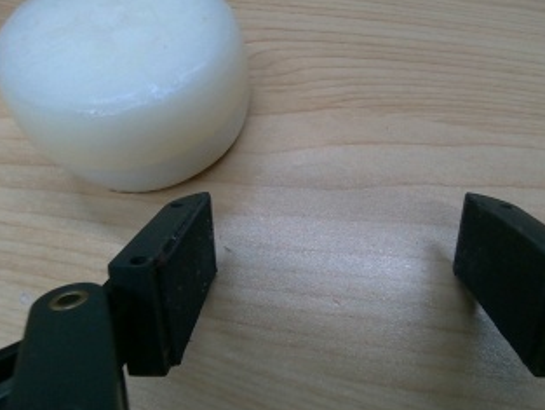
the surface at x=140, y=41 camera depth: 9.9 centimetres
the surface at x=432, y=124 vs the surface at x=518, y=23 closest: the surface at x=432, y=124
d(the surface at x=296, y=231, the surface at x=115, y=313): 5.8 centimetres
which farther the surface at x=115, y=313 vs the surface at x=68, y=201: the surface at x=68, y=201
